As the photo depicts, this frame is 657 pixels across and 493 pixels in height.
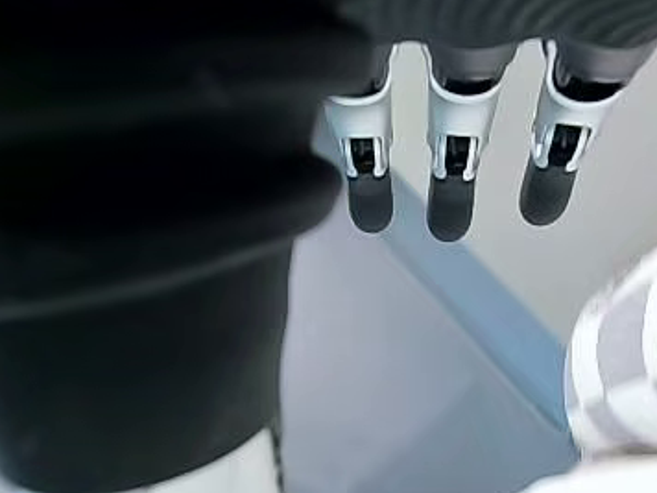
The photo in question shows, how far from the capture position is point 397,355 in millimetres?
1049

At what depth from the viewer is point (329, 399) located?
102.5 centimetres

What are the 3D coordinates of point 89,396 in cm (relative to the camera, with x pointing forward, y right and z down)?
(4.8, -2.0, 1.3)

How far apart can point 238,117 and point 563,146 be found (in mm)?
139

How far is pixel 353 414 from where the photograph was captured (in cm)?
101.7

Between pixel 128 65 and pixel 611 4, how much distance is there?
0.067 metres

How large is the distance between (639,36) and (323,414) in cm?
99.2

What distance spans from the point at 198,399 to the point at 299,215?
0.079 ft

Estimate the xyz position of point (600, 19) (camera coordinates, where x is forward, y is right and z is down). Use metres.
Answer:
(0.083, 0.040, -0.033)

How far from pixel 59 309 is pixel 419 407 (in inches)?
40.75

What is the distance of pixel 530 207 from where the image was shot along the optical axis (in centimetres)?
20.9

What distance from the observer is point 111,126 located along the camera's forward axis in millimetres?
50

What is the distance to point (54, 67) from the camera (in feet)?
0.152

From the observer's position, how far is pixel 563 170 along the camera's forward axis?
0.182 m

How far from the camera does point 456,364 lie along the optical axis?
3.424ft

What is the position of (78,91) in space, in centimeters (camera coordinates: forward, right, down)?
(4.7, -1.9, -1.1)

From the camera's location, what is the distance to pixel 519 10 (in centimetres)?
8.0
